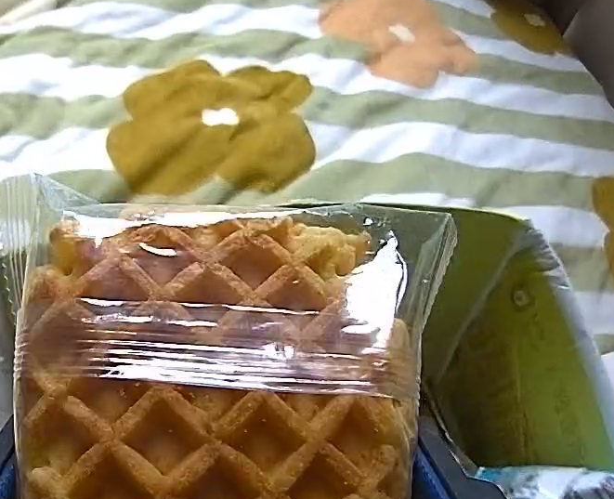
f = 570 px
Looking through the camera, the point at (176, 85) is about 73.3 cm away.
The camera depth at the point at (226, 237) is 10.4 cm.
The 3D distance between the point at (226, 237) and the point at (509, 315) comes to 22.6 cm.
Between the point at (436, 157) and the point at (509, 315), the object deeper in the scene is the point at (436, 157).
